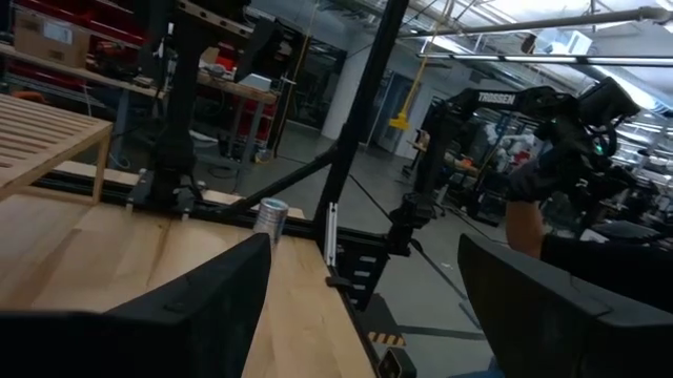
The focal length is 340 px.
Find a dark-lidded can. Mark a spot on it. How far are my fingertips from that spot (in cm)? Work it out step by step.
Where the fingertips would meet: at (370, 251), depth ≈ 11.0 cm
Dark-lidded can: at (271, 215), depth ≈ 60.4 cm
Forward = object depth − fingertip depth = 60.4 − 11.0 = 49.4 cm
Right of the fingertips ≈ -12.9 cm
Down from the fingertips ≈ 2.3 cm
Distance = √(forward² + right² + down²) = √(49.4² + (-12.9)² + 2.3²) = 51.1 cm
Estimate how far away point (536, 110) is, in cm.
63.7
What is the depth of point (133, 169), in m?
2.994
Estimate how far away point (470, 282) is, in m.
0.099
